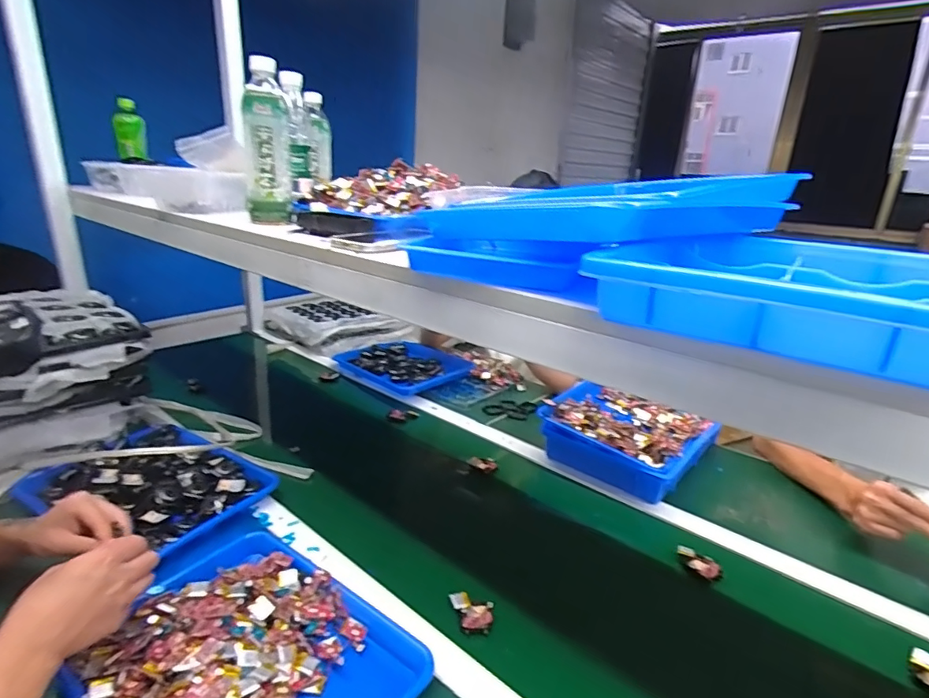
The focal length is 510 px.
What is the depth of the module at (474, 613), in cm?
62.1
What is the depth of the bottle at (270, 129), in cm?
73.3
